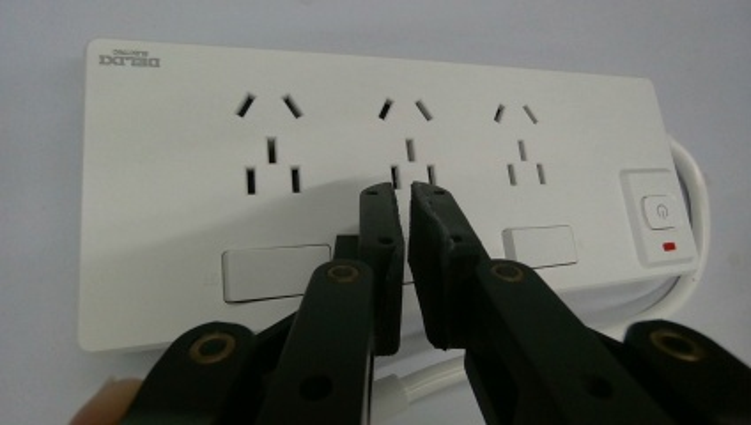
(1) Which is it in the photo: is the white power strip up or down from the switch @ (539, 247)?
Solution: up
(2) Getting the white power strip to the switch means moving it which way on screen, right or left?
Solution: right
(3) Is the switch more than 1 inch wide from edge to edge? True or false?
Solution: false
